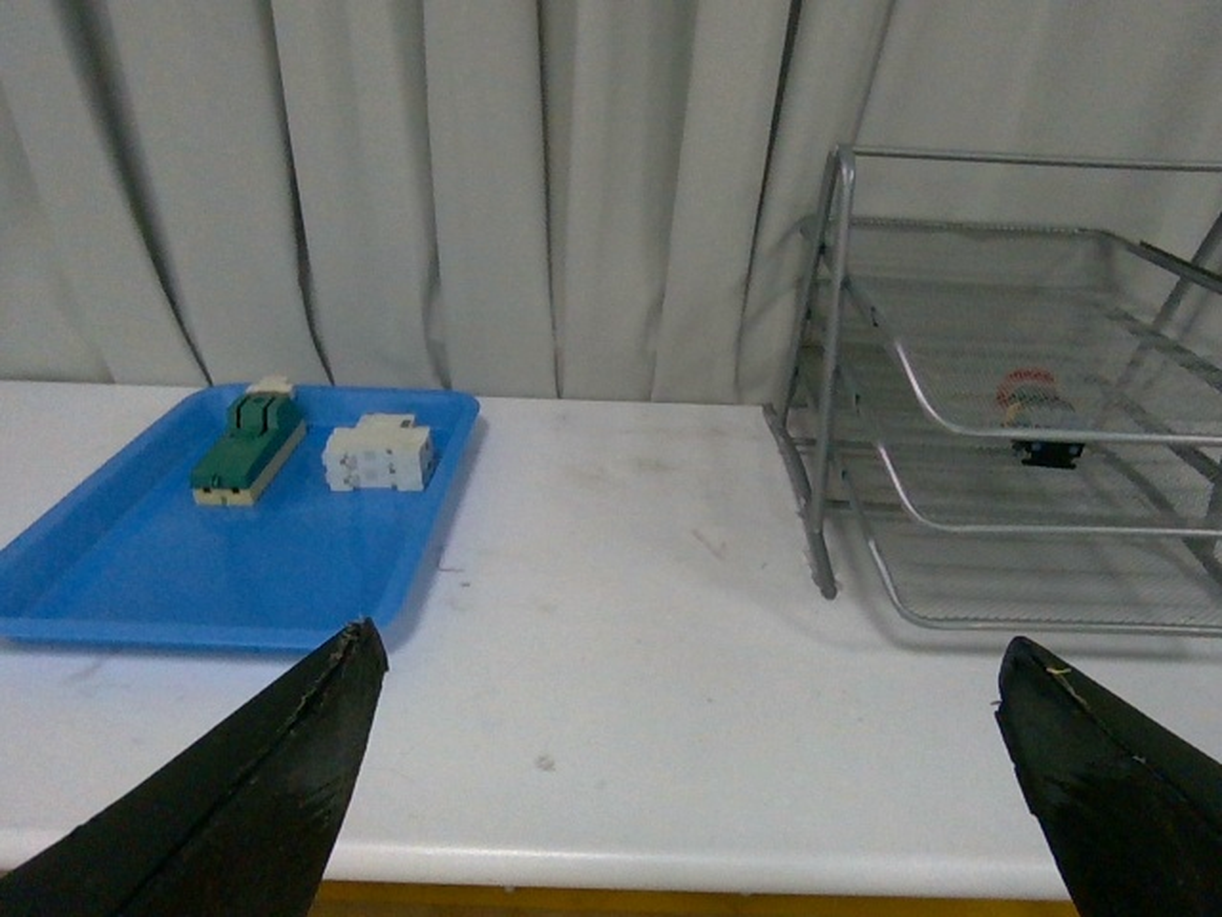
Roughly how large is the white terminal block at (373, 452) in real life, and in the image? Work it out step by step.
True span ≈ 8.5 cm
Edge pixels: (323, 452), (434, 452)
Apparent span = 434 − 323 = 111 px
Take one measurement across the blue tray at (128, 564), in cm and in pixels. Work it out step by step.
True span ≈ 26.5 cm
Edge pixels: (42, 517), (438, 517)
Apparent span = 438 − 42 = 396 px
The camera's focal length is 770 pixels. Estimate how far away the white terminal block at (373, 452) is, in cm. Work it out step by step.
Depth = focal length × true span / apparent span = 770 × 8.5 / 111 = 59.0 cm
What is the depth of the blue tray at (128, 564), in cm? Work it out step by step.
Depth = focal length × true span / apparent span = 770 × 26.5 / 396 = 51.5 cm
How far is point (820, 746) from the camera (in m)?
0.403
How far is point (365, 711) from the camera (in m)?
0.095
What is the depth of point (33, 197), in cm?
64.9
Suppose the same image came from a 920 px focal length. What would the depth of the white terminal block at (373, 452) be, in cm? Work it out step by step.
Depth = focal length × true span / apparent span = 920 × 8.5 / 111 = 70.5 cm
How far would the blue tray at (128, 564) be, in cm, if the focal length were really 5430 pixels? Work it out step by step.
Depth = focal length × true span / apparent span = 5430 × 26.5 / 396 = 363.4 cm
